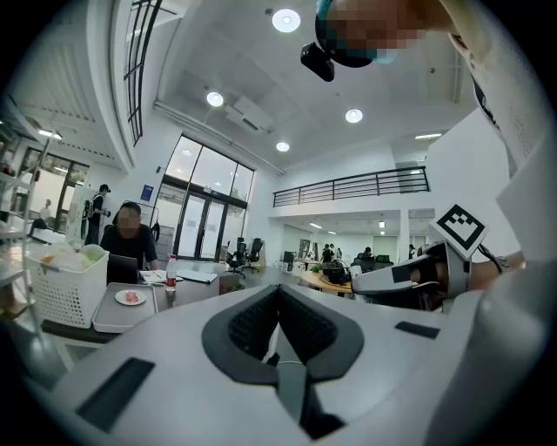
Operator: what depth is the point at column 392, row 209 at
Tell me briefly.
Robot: Approximately 3.25 m.
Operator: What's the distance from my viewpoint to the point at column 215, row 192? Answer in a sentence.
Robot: The camera is 4.87 m from the point at column 215, row 192.
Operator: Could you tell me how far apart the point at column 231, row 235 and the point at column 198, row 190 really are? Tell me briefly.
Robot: approx 2.24 m
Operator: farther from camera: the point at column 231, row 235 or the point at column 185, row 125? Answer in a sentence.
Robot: It would be the point at column 231, row 235.
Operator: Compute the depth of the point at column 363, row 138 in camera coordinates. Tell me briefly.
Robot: Maybe 3.98 m.
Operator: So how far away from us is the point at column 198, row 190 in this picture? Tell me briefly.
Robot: Around 4.38 m.
